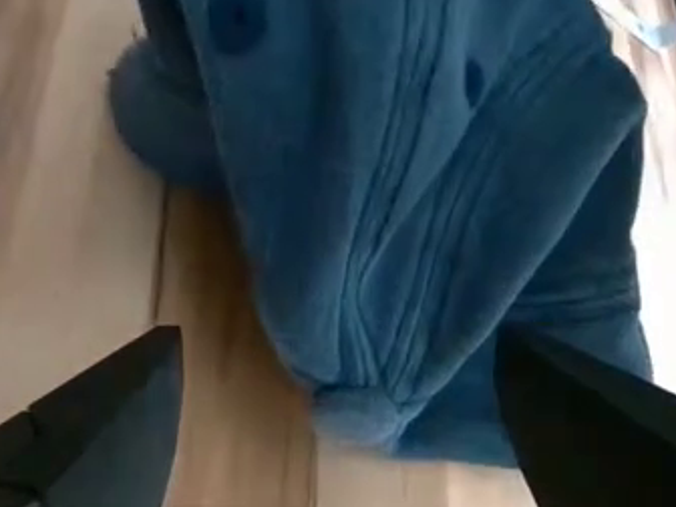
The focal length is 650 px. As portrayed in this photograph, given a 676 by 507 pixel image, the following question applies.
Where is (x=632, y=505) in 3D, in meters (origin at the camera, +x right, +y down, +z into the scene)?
(0.032, 0.028, 0.075)

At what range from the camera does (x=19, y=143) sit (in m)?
0.118

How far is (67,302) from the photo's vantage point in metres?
0.116

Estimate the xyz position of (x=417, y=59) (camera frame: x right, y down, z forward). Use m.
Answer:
(0.013, -0.032, 0.107)

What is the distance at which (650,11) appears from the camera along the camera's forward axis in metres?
0.417

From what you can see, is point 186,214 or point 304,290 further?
point 186,214

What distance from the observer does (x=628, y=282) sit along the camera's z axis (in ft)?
0.598

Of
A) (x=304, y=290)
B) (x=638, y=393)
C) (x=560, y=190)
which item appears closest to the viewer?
(x=638, y=393)

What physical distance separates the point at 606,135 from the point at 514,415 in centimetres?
9.1

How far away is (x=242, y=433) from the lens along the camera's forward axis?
134 mm

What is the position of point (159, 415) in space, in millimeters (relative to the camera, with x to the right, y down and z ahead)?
(-25, 22, 89)

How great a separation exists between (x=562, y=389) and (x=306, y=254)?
0.140 ft

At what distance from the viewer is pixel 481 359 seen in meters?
0.168

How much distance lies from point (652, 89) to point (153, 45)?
347mm

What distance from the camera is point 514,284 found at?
0.480ft

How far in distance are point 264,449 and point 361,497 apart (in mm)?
29

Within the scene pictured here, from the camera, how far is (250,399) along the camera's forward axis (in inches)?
5.41

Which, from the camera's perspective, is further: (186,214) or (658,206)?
(658,206)

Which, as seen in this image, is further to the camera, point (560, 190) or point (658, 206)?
point (658, 206)

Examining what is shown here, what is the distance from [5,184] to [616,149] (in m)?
0.147

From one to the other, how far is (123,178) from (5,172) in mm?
24

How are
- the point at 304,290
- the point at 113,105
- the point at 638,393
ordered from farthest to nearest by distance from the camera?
the point at 113,105
the point at 304,290
the point at 638,393

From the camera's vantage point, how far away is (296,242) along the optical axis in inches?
4.14
